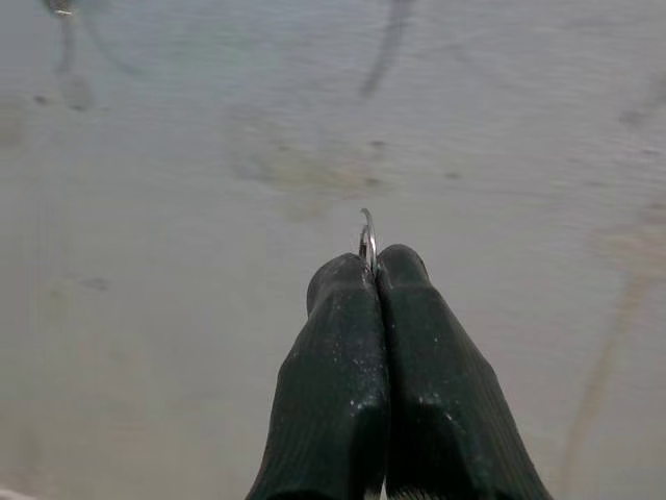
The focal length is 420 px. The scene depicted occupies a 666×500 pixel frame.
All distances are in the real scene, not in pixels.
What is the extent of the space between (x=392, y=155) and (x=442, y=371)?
19.0cm

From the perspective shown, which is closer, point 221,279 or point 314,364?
point 314,364

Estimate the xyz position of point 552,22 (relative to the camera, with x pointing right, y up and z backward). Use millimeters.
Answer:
(97, 100, -183)

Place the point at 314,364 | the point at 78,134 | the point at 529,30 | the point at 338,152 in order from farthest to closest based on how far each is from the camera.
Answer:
the point at 78,134
the point at 338,152
the point at 529,30
the point at 314,364

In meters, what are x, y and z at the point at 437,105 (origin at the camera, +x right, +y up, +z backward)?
(0.055, 0.074, -0.216)

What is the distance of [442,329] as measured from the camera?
6.6cm

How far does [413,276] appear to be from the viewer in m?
0.082

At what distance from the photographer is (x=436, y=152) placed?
22.8cm

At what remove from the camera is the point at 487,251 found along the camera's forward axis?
0.809ft

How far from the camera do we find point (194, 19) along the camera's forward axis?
0.757 ft

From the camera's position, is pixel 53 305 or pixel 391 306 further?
pixel 53 305

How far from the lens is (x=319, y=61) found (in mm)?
222

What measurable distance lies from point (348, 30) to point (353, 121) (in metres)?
0.046

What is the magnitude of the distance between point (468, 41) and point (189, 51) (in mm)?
154

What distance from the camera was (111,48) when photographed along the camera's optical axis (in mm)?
254

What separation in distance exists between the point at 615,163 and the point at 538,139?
0.124ft

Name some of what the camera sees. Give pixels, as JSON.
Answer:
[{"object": "key ring", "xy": [365, 236]}]

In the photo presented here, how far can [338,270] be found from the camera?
8.2cm
